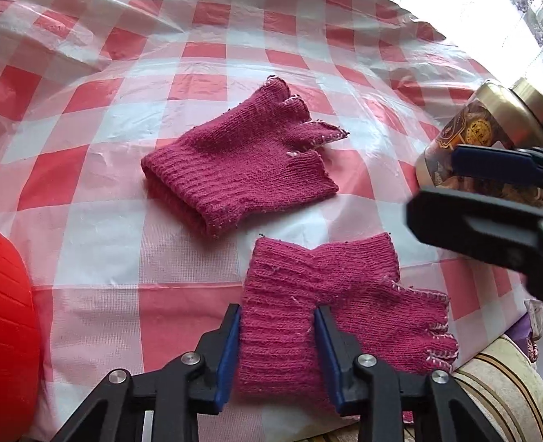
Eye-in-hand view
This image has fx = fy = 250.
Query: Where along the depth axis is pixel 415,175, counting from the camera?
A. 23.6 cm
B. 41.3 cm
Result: A. 23.6 cm
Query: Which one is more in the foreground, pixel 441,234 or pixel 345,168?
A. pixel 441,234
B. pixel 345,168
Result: A. pixel 441,234
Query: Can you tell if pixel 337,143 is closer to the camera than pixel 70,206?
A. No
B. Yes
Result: A. No
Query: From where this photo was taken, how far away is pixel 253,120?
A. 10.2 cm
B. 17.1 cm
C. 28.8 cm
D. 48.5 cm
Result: B. 17.1 cm
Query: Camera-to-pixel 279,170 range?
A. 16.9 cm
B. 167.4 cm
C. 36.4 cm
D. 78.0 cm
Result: A. 16.9 cm
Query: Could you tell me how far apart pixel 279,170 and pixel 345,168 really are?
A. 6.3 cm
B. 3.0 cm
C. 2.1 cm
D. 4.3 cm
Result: A. 6.3 cm
